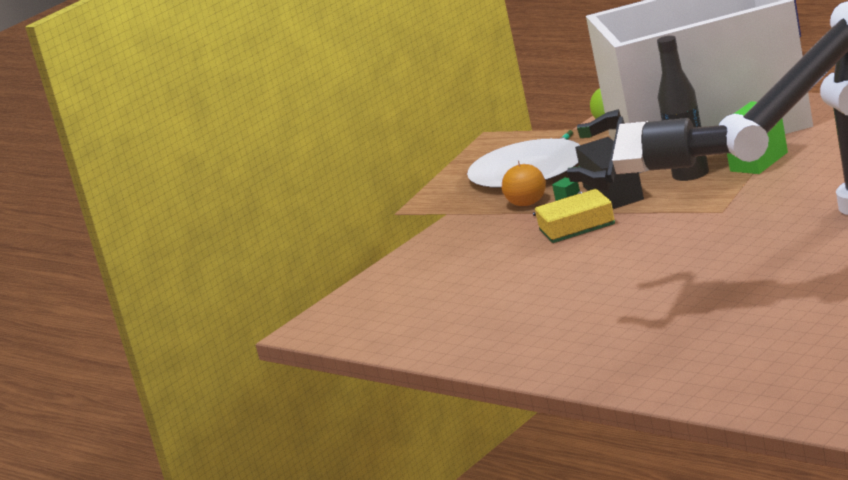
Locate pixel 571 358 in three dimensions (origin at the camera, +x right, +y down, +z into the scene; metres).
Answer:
(0.201, 0.161, 2.773)

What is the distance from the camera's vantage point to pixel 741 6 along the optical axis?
3456mm

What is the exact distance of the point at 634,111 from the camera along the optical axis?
3291mm

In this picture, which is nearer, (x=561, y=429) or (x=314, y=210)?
(x=314, y=210)

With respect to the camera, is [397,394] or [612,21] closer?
[612,21]

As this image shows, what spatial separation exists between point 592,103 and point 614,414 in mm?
1032

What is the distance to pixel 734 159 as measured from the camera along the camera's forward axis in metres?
3.235

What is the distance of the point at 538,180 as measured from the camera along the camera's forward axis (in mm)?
3276

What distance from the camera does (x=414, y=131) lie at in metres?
3.708

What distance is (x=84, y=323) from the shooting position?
5005 mm

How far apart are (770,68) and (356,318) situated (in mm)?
813

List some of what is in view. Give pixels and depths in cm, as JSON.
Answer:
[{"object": "plate", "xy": [530, 152], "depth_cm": 350.5}]

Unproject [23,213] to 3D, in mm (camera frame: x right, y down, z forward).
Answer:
(-1152, -76, 5858)

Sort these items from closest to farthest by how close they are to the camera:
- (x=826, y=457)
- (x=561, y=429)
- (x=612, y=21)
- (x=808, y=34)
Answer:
(x=826, y=457)
(x=612, y=21)
(x=561, y=429)
(x=808, y=34)

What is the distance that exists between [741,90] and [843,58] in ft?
1.315

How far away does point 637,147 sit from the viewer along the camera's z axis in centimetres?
280.2

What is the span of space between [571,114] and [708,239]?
8.544ft

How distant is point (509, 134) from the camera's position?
3.632m
